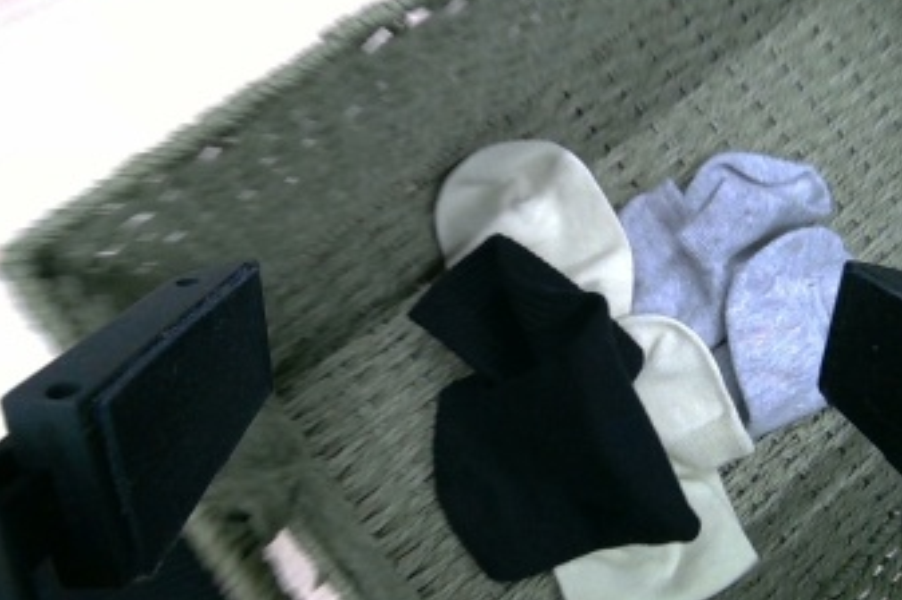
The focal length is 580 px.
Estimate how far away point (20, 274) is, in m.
0.133
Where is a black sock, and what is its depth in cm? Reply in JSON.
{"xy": [544, 429], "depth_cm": 20.9}
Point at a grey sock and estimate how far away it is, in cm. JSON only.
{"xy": [742, 279], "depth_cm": 22.7}
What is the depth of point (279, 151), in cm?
17.0
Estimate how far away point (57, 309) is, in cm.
13.4
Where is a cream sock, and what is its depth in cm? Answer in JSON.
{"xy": [531, 199], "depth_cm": 25.5}
